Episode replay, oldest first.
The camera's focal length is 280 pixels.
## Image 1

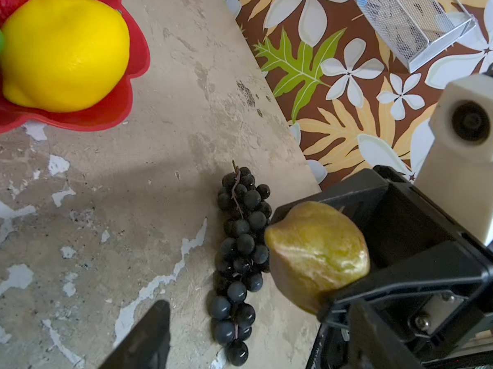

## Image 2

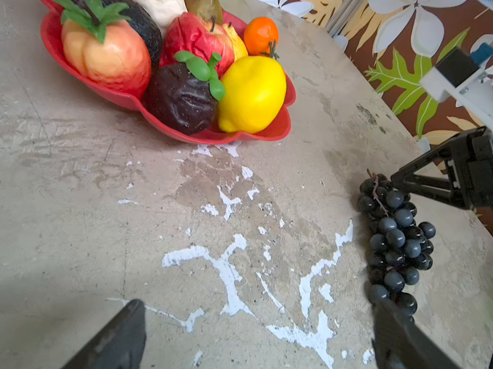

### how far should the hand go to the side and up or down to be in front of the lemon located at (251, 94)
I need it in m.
left: 0.004 and up: 0.026

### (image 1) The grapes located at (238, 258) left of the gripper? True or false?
True

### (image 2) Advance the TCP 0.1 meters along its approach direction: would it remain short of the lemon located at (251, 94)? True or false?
True

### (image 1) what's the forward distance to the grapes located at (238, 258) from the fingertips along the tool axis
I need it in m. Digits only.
0.142

